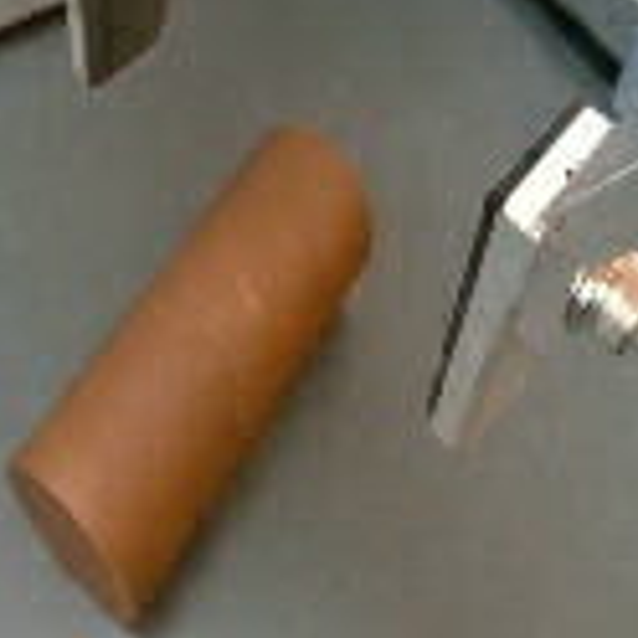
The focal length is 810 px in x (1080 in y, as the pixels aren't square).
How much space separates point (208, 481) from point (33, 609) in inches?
2.05

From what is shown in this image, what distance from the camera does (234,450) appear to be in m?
0.190

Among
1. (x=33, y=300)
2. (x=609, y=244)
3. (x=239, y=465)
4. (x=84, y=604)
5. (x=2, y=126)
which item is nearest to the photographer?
(x=609, y=244)

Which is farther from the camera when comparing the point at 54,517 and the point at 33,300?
the point at 33,300

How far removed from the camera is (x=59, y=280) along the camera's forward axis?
0.240 meters

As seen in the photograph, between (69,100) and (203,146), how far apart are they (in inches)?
2.03

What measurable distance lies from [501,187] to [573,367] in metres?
0.135

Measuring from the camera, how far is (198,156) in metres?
0.268

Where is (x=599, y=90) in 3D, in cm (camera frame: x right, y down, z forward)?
(9.5, -5.9, 29.1)

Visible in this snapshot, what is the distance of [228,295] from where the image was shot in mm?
190

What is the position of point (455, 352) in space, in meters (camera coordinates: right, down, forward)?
(0.020, 0.004, 0.126)

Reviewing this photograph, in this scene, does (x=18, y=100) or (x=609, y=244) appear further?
(x=18, y=100)

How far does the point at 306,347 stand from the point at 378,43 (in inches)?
4.89

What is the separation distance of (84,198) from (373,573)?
0.130 m

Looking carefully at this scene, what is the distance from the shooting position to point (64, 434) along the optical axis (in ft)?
0.555

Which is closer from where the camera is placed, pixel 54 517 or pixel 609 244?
pixel 609 244

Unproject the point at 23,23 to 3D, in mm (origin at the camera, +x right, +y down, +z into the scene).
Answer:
(-112, -84, 297)

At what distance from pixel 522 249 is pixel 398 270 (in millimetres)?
143

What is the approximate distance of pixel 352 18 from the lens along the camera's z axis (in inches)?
12.02

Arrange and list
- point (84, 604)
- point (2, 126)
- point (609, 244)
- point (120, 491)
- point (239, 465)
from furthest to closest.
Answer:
point (2, 126)
point (239, 465)
point (84, 604)
point (120, 491)
point (609, 244)

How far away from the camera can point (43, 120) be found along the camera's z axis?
27.3cm

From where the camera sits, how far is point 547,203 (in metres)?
0.105

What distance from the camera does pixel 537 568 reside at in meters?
0.205
